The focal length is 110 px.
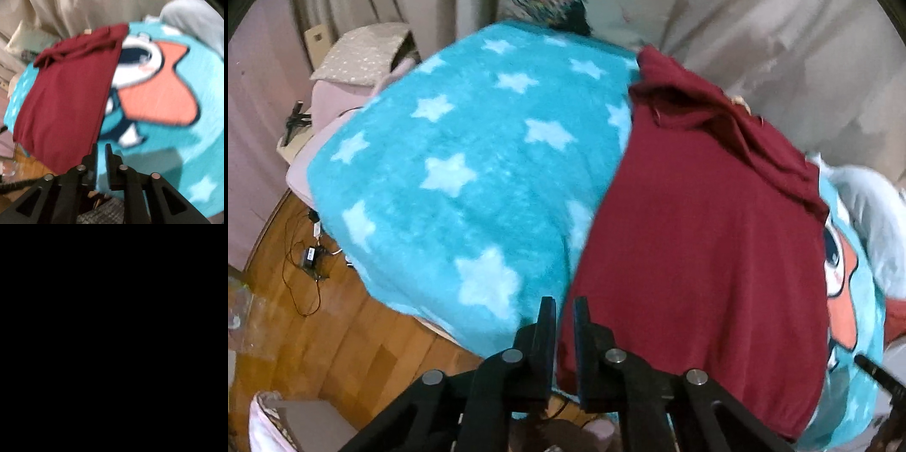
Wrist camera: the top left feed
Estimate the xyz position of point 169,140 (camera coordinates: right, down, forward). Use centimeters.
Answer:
(8.2, 3.9, 13.1)

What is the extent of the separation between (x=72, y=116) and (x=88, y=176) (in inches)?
6.06

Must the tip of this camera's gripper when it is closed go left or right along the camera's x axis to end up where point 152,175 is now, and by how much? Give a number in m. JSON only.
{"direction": "right", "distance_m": 0.046}

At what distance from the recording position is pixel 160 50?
211 millimetres

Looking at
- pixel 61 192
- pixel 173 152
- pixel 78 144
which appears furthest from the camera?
pixel 78 144

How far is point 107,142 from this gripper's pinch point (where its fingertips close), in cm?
3.4

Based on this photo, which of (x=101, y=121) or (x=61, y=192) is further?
(x=101, y=121)

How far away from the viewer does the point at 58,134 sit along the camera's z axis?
0.629 feet

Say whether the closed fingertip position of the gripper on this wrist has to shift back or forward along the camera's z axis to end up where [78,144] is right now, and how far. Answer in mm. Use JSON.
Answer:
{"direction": "forward", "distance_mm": 44}

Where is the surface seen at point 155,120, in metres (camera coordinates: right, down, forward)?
(0.066, 0.012, 0.152)

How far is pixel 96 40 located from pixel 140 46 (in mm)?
125

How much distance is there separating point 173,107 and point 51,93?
287 mm

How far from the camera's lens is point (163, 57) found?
0.200 metres

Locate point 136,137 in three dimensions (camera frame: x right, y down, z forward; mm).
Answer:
(37, 37, 149)

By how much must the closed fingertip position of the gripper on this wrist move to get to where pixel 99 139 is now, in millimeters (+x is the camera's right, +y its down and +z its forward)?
(-7, 2, 41)

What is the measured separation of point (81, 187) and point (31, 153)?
0.234 m

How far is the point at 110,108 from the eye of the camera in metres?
0.187

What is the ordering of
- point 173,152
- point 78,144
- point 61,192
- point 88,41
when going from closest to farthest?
1. point 61,192
2. point 173,152
3. point 78,144
4. point 88,41

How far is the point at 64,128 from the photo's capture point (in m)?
0.194

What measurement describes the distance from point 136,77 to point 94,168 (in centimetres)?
18.0

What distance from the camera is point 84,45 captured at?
0.277m

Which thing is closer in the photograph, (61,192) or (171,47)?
(61,192)

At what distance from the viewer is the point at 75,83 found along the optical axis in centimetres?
24.1

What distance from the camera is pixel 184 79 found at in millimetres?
164

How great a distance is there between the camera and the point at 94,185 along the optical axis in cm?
6.0

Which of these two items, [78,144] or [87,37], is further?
[87,37]

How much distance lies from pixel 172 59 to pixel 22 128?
0.449m
